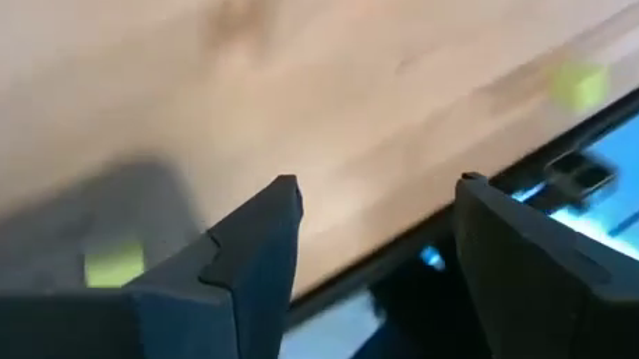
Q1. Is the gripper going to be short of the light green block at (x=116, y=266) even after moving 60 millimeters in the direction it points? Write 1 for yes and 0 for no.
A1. 1

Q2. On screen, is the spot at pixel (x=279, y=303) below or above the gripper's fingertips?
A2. below

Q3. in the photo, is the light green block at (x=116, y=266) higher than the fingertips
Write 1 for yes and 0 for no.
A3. 0

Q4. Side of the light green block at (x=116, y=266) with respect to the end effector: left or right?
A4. left

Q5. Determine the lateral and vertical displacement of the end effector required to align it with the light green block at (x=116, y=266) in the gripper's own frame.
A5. 126 millimeters left; 104 millimeters down

